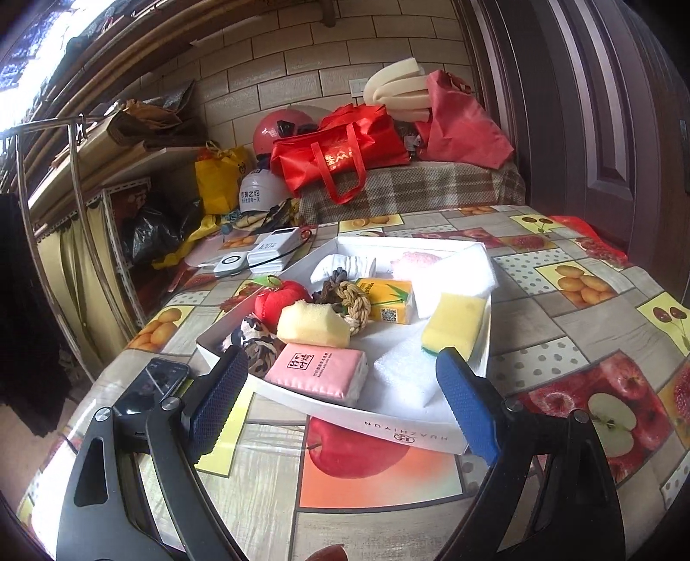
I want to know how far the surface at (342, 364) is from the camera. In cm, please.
19.6 centimeters
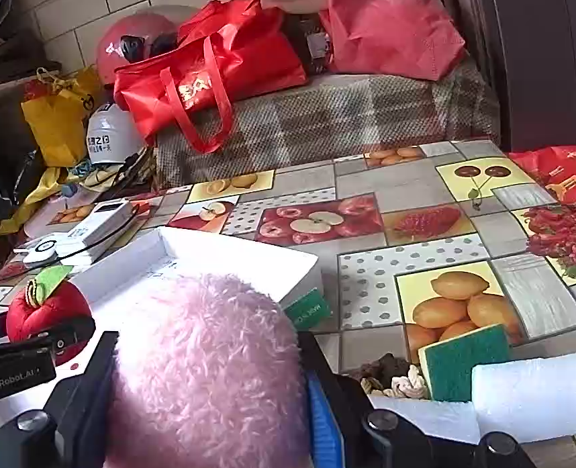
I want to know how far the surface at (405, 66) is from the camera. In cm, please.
71.0 centimeters
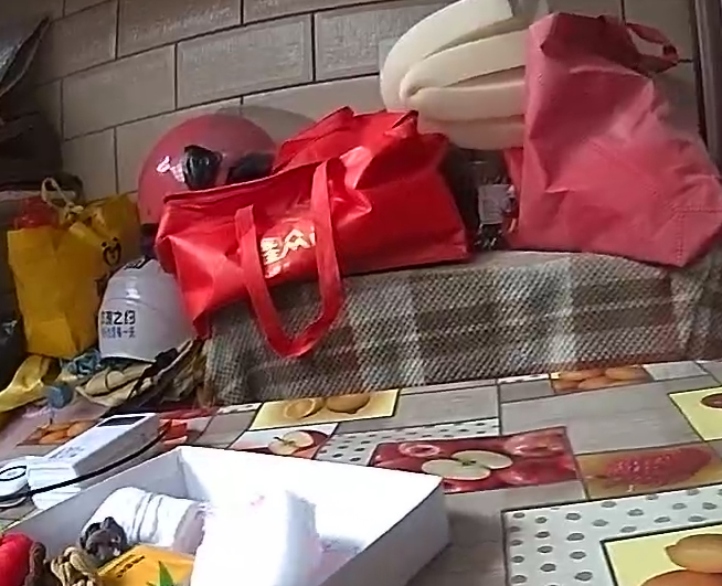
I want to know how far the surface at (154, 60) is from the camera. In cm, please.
126.2 centimeters
